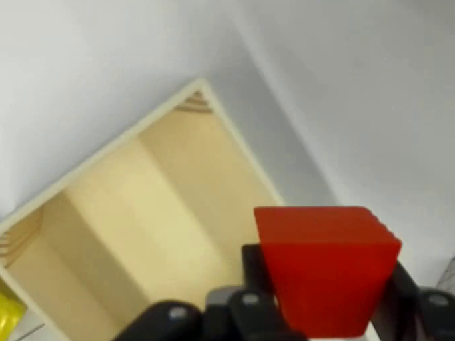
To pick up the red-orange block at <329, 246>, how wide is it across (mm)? 37 mm
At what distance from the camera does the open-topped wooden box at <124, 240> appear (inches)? 11.7 in
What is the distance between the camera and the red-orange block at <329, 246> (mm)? 147 mm
